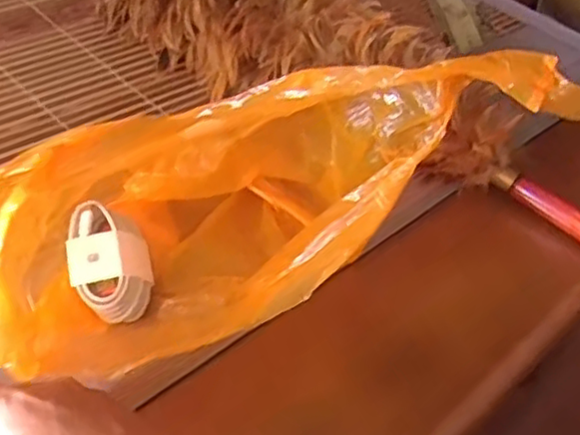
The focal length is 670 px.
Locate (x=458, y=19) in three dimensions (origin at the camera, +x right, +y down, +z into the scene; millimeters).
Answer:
(238, -279, 939)

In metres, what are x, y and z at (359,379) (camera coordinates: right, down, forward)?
(0.053, 0.123, 0.507)

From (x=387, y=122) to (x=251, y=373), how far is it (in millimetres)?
218

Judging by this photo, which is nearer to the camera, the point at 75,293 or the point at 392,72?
the point at 392,72

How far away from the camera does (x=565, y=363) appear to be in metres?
1.210

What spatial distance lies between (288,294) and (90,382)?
0.427 ft

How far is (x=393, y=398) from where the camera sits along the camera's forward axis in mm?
505

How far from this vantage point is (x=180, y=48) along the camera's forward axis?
0.737 metres

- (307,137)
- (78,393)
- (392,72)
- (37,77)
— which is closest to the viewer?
(78,393)

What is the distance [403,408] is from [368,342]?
0.055 meters

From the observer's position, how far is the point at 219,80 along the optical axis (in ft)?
2.308

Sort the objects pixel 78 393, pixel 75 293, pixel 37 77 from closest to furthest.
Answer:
pixel 78 393 → pixel 75 293 → pixel 37 77

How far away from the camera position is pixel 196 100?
0.702m

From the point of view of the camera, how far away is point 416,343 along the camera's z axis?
0.542 meters

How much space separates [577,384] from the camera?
3.987 feet

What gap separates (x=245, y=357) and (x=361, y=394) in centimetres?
9.3

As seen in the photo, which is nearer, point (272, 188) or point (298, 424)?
point (298, 424)

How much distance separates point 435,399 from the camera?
52.1 centimetres

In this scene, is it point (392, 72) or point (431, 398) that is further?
point (431, 398)

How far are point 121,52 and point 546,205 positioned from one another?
478mm

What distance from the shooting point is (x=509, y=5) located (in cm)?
99.8

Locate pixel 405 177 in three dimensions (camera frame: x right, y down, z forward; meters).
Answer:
(0.077, -0.027, 0.446)

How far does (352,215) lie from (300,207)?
4.74 inches
